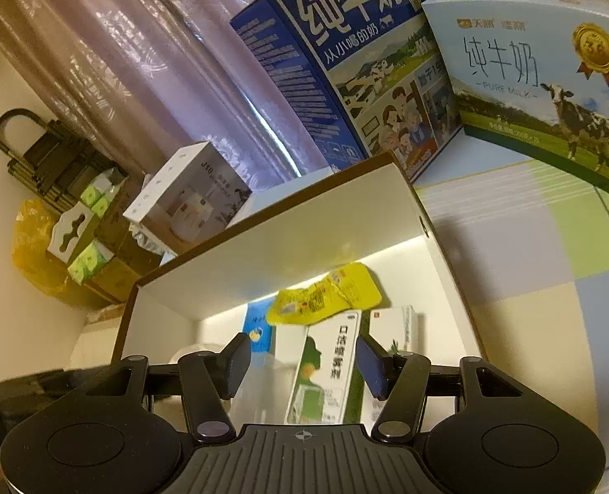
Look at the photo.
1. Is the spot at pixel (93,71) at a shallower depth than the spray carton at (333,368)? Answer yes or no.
No
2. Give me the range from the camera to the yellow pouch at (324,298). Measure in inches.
Roughly 12.0 inches
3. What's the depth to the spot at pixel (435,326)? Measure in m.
Roughly 0.259 metres
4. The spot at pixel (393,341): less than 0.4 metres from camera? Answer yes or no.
Yes
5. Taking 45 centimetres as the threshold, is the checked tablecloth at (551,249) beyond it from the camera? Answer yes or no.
No
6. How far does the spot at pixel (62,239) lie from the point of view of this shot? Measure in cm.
Roughly 113.3 centimetres
